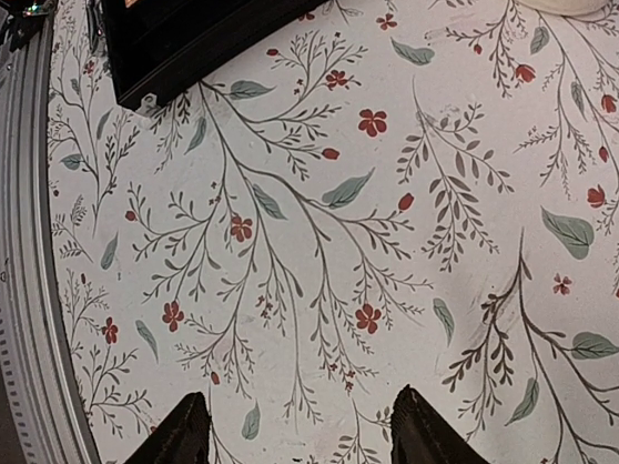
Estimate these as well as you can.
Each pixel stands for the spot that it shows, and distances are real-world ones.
### Please give distance of the spot at <384, 140> from the spot at <233, 82>.
I get 10.8 cm.

### How far is the spot at <556, 436> from where the picture was taken?
15.0 cm, roughly.

### Depth estimate for the spot at <384, 140>, please.
Roughly 19.7 cm from the viewpoint.

### Is the spot at <229, 31> less than 40 cm away from where the picture was taken? True or false?
True.

### camera to the spot at <150, 252> distance pls
Estimated at 23.8 cm.

